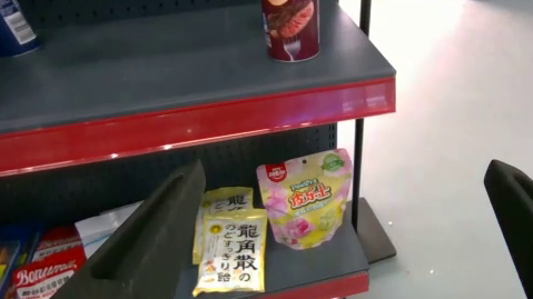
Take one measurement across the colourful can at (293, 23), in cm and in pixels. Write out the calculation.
True size: about 6.5 cm
Endpoints: (263, 23), (318, 23)
Size in the image = 318 - 263 = 55 px
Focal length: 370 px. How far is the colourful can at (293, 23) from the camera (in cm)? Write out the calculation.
Distance from the camera = focal length * true size / size in the image = 370 * 6.5 / 55 = 43.7 cm
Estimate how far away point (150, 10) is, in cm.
58.1
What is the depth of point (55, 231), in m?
0.787
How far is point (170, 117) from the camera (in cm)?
38.0
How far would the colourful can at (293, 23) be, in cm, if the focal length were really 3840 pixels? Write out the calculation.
Distance from the camera = focal length * true size / size in the image = 3840 * 6.5 / 55 = 453.8 cm
